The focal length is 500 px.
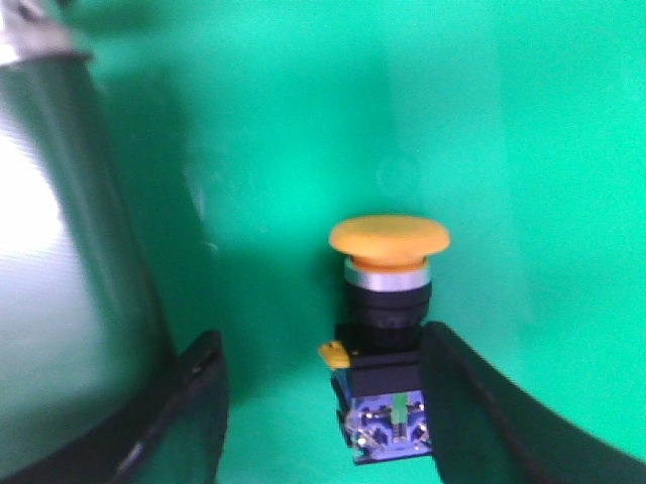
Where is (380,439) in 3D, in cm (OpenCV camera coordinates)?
(1.5, 5.1, 12.3)

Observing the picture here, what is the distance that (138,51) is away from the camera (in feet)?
0.358

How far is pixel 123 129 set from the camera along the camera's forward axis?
112 millimetres

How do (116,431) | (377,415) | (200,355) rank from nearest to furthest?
(116,431), (200,355), (377,415)

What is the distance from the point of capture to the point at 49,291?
3.37 inches

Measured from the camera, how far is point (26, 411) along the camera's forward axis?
8.9 centimetres

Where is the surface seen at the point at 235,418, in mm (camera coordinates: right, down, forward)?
(-22, 50, 133)

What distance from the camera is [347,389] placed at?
0.120 metres

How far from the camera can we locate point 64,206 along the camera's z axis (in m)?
0.084

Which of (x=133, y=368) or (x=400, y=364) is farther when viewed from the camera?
(x=400, y=364)

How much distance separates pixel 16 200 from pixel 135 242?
20 mm

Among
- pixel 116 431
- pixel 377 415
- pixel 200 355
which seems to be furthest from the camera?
pixel 377 415

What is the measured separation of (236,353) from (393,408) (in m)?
0.042

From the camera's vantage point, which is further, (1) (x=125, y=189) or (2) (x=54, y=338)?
(1) (x=125, y=189)

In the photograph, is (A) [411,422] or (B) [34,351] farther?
(A) [411,422]

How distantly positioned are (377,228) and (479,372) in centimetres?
4.3

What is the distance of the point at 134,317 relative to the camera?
0.092 meters

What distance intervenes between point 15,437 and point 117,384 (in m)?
0.020

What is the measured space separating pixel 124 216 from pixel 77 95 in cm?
2.2

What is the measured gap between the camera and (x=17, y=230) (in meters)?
0.083

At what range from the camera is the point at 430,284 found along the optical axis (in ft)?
0.395

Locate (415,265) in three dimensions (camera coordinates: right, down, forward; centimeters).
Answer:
(2.3, 0.8, 11.7)

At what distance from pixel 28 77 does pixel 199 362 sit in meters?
0.057
